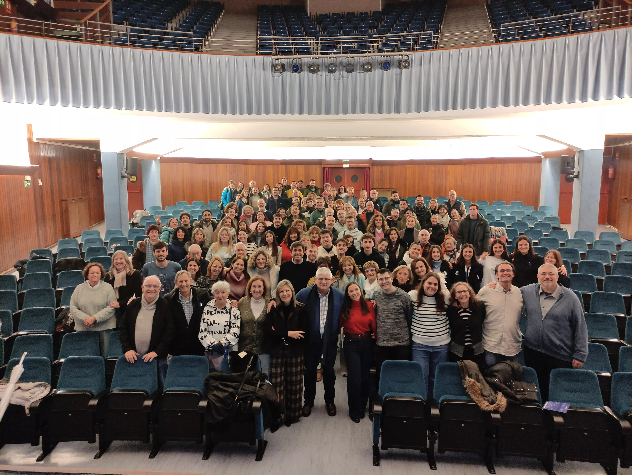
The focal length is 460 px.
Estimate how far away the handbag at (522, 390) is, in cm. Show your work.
Edges: (507, 385), (536, 387)
Real span ≈ 28.3 cm
Span in pixels = √((536 − 507)² + (387 − 385)²) = 29 px
Depth = focal length × real span / span in pixels = 460 × 28.3 / 29 = 448.9 cm
